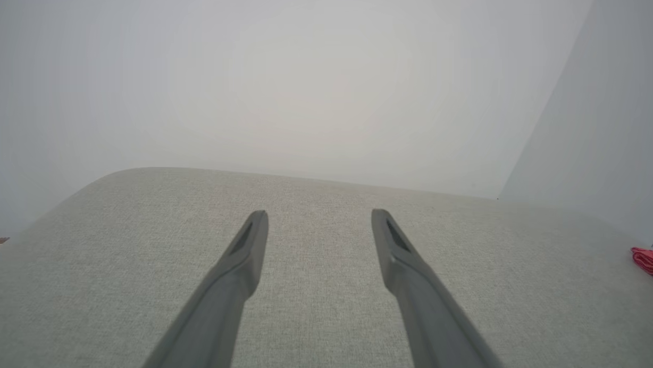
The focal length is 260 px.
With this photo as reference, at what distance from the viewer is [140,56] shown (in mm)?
541

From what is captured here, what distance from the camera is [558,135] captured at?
2.309ft

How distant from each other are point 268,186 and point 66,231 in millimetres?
260

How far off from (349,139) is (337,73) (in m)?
0.16

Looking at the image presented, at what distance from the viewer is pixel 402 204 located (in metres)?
0.44

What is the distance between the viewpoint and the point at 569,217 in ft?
1.69

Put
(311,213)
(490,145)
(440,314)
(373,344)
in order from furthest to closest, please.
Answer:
1. (490,145)
2. (311,213)
3. (373,344)
4. (440,314)

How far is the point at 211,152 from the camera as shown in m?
0.65

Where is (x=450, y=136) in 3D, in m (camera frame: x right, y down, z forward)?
(0.329, -0.127, 0.692)

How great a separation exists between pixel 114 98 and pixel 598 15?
112.5cm

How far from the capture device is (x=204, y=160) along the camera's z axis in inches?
25.73

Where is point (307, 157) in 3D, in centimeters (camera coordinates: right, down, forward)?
(-4.9, -6.8, 67.9)

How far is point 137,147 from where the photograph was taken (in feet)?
2.04

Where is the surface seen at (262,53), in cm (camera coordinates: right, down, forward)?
(-13.7, -28.0, 56.3)

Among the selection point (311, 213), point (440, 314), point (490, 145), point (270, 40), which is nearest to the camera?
point (440, 314)

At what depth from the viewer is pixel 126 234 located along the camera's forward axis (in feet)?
0.96

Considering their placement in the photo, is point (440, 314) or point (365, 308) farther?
point (365, 308)

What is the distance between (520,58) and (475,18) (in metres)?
0.16

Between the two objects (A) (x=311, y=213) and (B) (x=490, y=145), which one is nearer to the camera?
(A) (x=311, y=213)

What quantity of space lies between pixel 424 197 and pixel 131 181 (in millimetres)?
504

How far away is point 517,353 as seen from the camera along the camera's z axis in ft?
0.74

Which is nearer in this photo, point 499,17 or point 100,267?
point 100,267

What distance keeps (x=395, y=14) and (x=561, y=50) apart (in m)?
0.43
